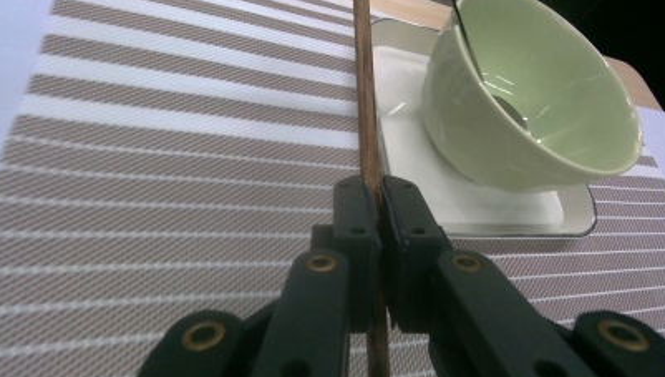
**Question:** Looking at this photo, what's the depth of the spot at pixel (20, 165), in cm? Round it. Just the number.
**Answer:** 14

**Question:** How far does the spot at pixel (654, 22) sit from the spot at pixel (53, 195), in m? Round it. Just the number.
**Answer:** 1.40

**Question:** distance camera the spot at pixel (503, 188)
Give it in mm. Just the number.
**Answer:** 193

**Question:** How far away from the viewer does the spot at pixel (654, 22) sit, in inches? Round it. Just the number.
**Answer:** 39

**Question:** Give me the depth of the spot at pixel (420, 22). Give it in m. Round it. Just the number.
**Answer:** 0.31

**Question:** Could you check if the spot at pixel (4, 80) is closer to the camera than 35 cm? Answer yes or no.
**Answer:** yes

